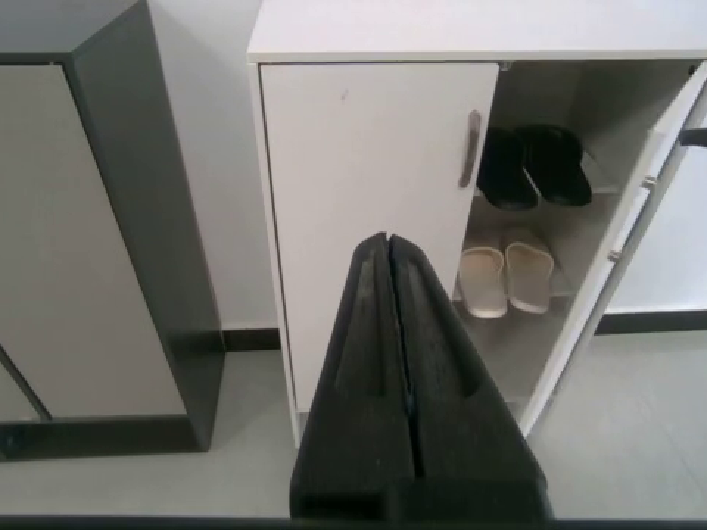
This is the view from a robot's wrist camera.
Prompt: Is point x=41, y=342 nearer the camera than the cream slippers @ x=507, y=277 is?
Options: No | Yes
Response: Yes

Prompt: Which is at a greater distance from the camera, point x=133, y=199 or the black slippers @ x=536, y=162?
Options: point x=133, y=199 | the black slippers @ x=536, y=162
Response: the black slippers @ x=536, y=162

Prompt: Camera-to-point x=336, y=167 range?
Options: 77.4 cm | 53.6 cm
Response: 53.6 cm

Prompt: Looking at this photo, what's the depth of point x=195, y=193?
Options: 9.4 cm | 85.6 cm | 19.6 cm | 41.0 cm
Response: 85.6 cm

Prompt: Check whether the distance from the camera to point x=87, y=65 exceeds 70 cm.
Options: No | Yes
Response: No

